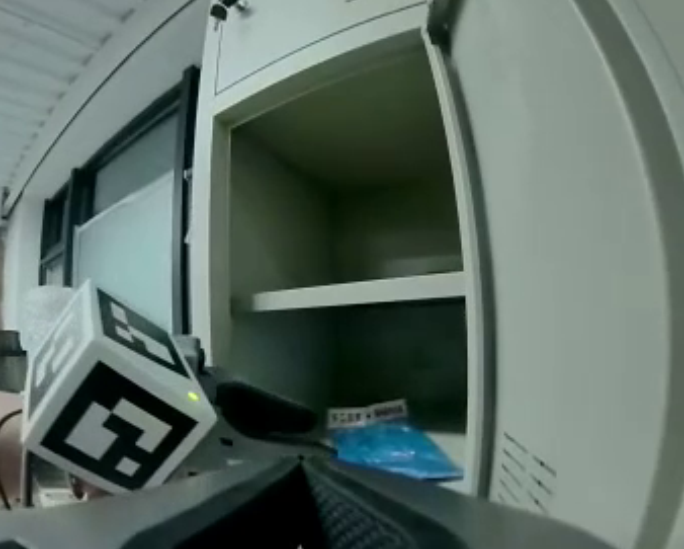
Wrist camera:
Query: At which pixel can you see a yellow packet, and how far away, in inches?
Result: I'd need a view that shows the yellow packet, and this one doesn't.
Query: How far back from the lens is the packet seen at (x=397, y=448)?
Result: Roughly 13.7 in
